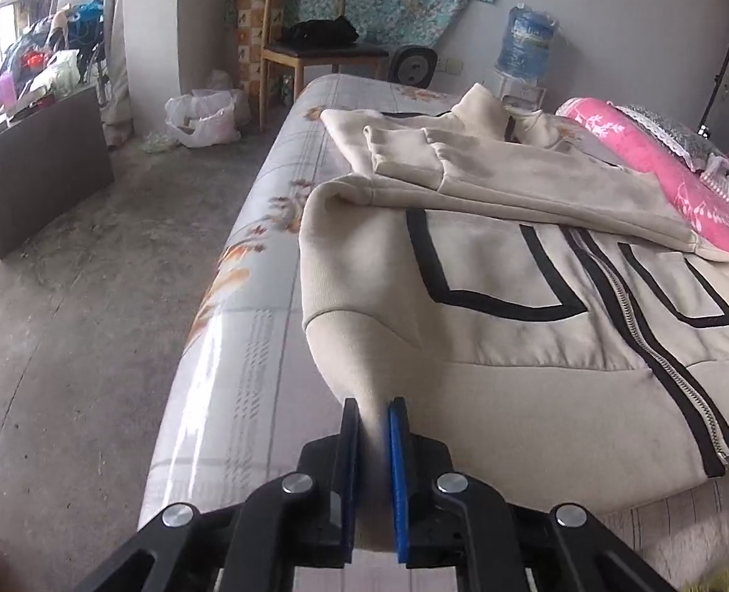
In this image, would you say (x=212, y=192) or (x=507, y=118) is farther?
(x=212, y=192)

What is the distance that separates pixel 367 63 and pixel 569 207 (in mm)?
1265

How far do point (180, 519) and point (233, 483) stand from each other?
0.277ft

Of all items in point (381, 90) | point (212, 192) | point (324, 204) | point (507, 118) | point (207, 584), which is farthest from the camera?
point (212, 192)

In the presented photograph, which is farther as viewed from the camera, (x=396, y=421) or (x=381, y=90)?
(x=381, y=90)

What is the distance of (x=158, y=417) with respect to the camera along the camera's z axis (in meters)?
0.64

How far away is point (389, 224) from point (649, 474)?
22.5 cm

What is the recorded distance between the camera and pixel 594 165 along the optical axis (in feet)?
1.42

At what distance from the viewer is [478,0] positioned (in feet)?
4.87

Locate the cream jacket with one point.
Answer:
(529, 318)

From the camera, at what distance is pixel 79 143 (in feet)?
3.19

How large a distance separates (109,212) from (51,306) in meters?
0.41

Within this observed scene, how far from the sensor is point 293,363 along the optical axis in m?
0.19

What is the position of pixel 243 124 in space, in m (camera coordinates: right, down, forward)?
(-0.534, -0.763, 1.530)

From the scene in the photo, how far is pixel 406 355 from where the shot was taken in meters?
0.18

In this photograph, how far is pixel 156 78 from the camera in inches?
50.79

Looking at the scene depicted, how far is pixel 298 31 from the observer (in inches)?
47.01

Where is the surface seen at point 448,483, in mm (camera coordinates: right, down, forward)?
(19, 43, 79)
